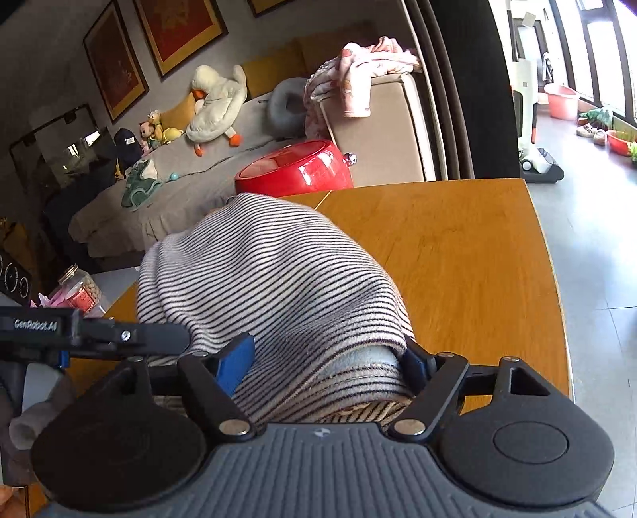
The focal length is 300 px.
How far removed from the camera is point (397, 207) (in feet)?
1.07

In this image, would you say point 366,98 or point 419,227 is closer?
point 419,227

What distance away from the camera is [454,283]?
0.685 feet

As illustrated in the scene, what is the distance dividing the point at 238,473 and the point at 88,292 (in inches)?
37.71

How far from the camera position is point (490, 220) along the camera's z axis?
0.25 meters

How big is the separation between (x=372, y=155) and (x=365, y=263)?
2.241 feet

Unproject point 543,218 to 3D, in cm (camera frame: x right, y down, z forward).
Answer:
(97.3, -23.2, 103.1)

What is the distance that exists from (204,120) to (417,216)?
1658 millimetres

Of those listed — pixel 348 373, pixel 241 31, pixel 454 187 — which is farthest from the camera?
pixel 241 31

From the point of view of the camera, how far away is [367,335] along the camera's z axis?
0.12 meters

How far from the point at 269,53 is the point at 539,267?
1.74 meters

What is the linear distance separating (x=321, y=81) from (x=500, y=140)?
2.647 ft

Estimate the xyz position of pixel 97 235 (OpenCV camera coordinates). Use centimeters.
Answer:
(-166.9, -26.0, 173.2)

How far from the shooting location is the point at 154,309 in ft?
0.57

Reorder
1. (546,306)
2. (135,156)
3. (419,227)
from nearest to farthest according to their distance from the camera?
(546,306), (419,227), (135,156)

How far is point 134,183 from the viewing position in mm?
1806

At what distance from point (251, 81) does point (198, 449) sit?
5.975ft

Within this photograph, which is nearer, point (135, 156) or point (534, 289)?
point (534, 289)

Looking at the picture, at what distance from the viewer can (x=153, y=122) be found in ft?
6.21

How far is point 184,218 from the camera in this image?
1201 millimetres

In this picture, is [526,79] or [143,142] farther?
[143,142]

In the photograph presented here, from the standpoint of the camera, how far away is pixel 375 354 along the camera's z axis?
0.377ft

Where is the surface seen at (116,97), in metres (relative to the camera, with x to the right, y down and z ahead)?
(-1.875, -1.570, 1.865)
